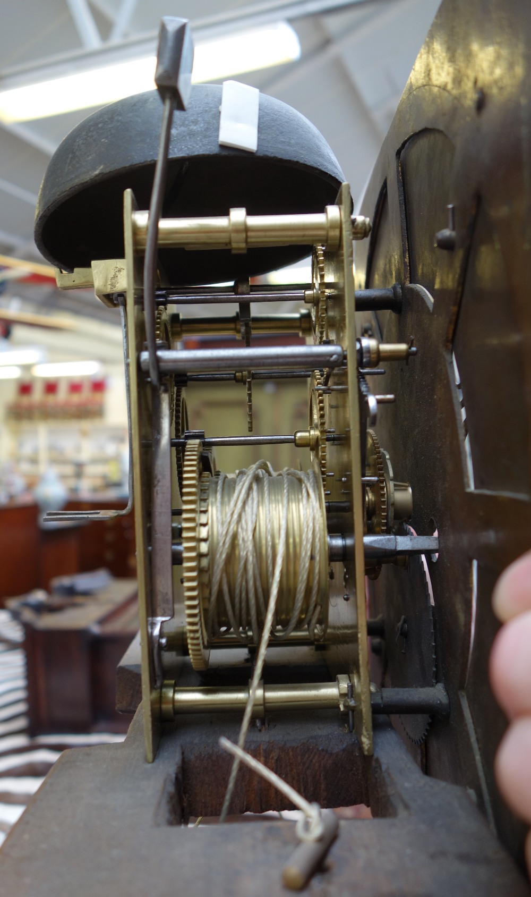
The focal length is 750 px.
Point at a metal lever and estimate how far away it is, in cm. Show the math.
Pixel: (173, 100)
Edge pixels: (152, 382), (178, 19)
Apparent size = √((178 − 152)² + (382 − 19)²) = 364 px
Physical size ≈ 10.3 cm
Depth = focal length × physical size ÷ apparent size = 750 × 10.3 ÷ 364 = 21.2 cm
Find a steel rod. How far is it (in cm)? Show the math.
Pixel: (369, 546)
Edge pixels: (171, 546), (437, 546)
Apparent size = 437 − 171 = 266 px
Physical size ≈ 8.6 cm
Depth = focal length × physical size ÷ apparent size = 750 × 8.6 ÷ 266 = 24.2 cm
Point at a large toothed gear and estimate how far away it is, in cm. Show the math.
Pixel: (194, 552)
Edge pixels: (192, 439), (196, 669)
Apparent size = √((196 − 192)² + (669 − 439)²) = 230 px
Physical size ≈ 6.9 cm
Depth = focal length × physical size ÷ apparent size = 750 × 6.9 ÷ 230 = 22.5 cm
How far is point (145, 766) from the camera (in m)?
0.218
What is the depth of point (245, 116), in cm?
23.3
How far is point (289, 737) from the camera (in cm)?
22.9
